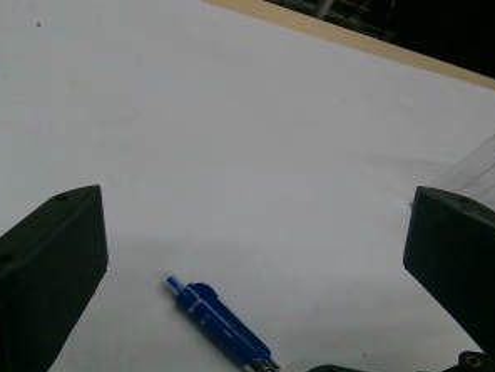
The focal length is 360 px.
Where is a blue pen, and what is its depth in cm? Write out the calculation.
Location: (199, 302)
Opposite edges: (224, 352), (248, 329)
Apparent size = √((248 − 224)² + (352 − 329)²) = 33 px
Real size ≈ 1.5 cm
Depth = focal length × real size ÷ apparent size = 360 × 1.5 ÷ 33 = 16.4 cm
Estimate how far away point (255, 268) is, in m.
0.20
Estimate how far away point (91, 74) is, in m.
0.24
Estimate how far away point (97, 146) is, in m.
0.21
